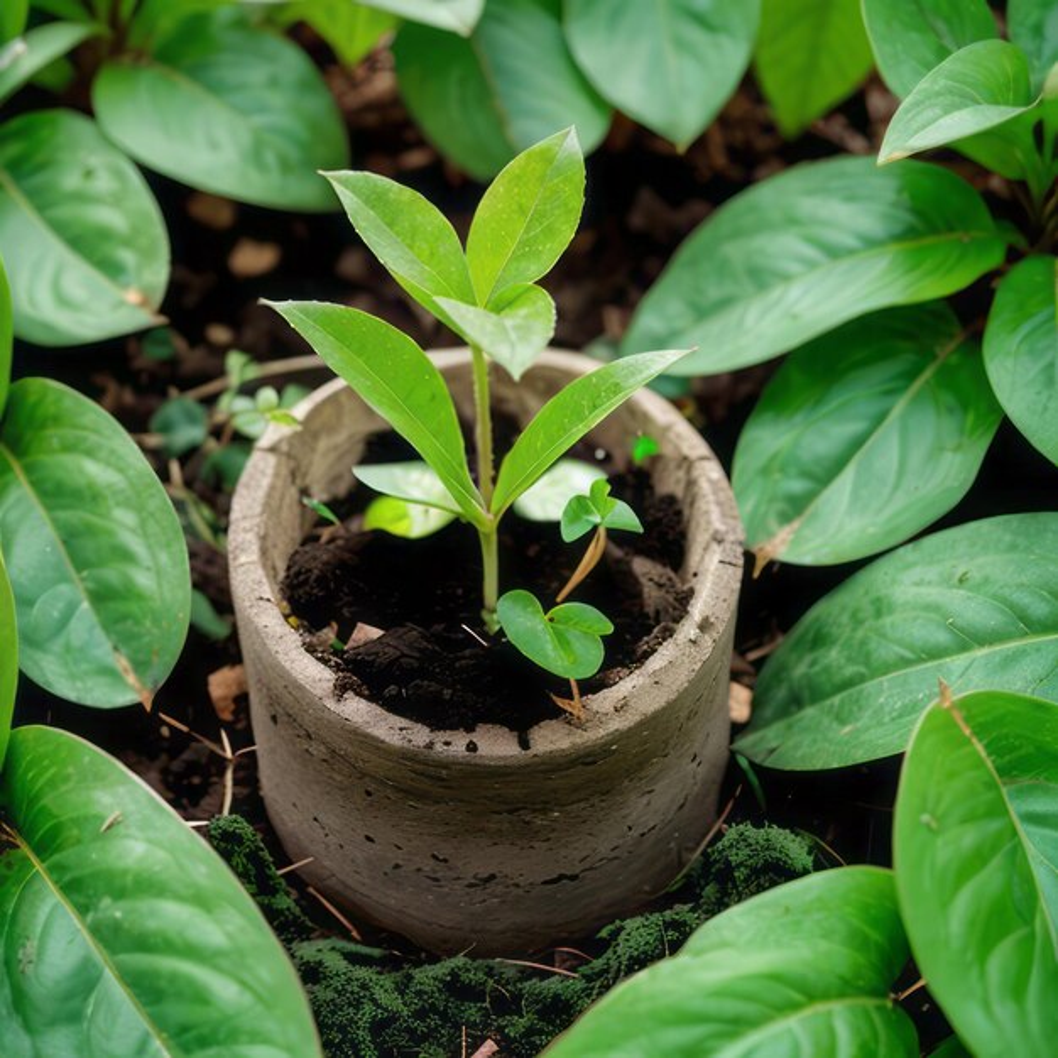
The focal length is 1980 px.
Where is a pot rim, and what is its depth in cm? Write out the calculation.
Pixel: (502, 739)
Opposite edges: (234, 592), (730, 602)
Span in pixels = sqrt((730 - 234)^2 + (602 - 592)^2) = 496 px
Actual span ≈ 11.8 cm
Distance from the camera = focal length * actual span / span in pixels = 1980 * 11.8 / 496 = 47.1 cm
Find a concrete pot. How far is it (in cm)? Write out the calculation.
Pixel: (502, 793)
Opposite edges: (330, 387), (588, 930)
Span in pixels = sqrt((588 - 330)^2 + (930 - 387)^2) = 601 px
Actual span ≈ 14.5 cm
Distance from the camera = focal length * actual span / span in pixels = 1980 * 14.5 / 601 = 47.8 cm
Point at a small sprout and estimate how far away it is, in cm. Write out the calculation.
Pixel: (555, 632)
Opposite edges: (497, 607), (602, 654)
Span in pixels = sqrt((602 - 497)^2 + (654 - 607)^2) = 115 px
Actual span ≈ 2.6 cm
Distance from the camera = focal length * actual span / span in pixels = 1980 * 2.6 / 115 = 44.8 cm
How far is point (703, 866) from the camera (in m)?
0.507
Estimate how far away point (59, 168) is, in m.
0.586
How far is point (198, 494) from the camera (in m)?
0.611
